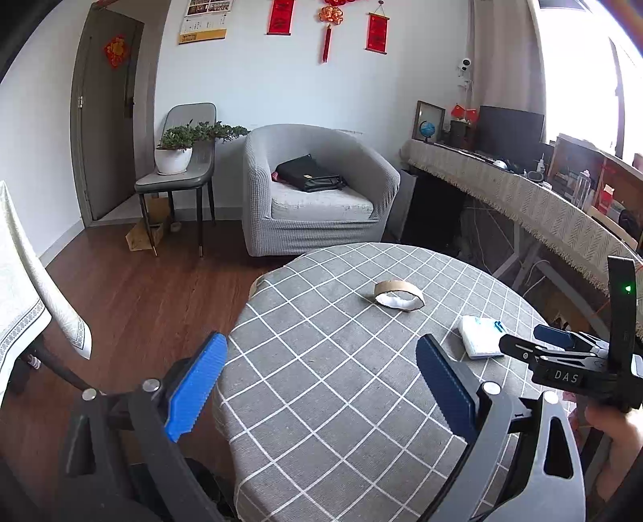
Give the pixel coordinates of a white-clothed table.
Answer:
(23, 296)

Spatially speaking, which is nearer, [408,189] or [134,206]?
[408,189]

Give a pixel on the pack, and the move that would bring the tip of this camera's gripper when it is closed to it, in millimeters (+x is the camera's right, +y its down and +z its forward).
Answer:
(480,341), offset (187, 53, 103)

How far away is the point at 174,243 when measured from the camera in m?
1.33

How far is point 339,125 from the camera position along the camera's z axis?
1.40 m

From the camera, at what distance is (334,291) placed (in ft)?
1.03

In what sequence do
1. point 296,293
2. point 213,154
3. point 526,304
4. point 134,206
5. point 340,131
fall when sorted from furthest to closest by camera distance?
point 134,206 > point 340,131 > point 213,154 > point 526,304 > point 296,293

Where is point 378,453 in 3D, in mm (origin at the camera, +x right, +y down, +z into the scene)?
(46, 146, 148)

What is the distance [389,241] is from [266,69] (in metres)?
1.39

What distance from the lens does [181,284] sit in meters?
1.03

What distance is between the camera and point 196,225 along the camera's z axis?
1.52 meters

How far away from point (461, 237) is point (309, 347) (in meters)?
1.74

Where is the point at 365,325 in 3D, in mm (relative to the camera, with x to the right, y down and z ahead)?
(52, 66, 269)

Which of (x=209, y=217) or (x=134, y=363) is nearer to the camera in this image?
(x=134, y=363)

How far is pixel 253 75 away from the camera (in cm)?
113.0

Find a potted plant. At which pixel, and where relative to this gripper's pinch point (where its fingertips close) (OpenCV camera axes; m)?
[177, 156], offset (-0.738, -0.602, 0.905)

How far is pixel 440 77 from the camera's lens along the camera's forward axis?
123.2cm

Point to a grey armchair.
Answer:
(317, 192)

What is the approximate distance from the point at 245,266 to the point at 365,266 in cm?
95.6

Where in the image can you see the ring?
(399, 295)

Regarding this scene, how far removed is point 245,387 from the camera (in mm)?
187

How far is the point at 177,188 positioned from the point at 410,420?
1.26 m
